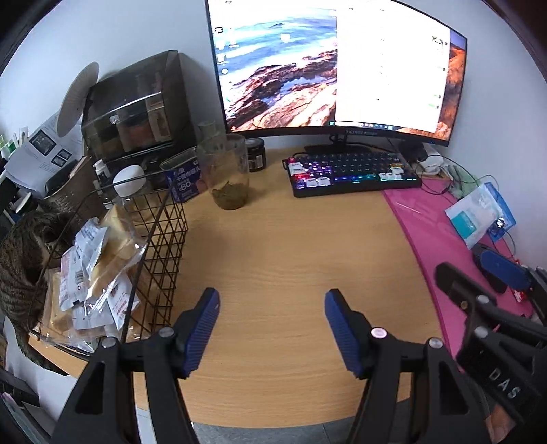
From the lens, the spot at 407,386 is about 16.0 centimetres away.
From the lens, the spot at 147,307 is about 25.9 centimetres away.
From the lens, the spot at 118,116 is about 30.7 centimetres away.
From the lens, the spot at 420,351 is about 5.7 centimetres away.
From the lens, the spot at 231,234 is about 34.6 centimetres away.
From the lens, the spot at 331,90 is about 30.9 centimetres away.
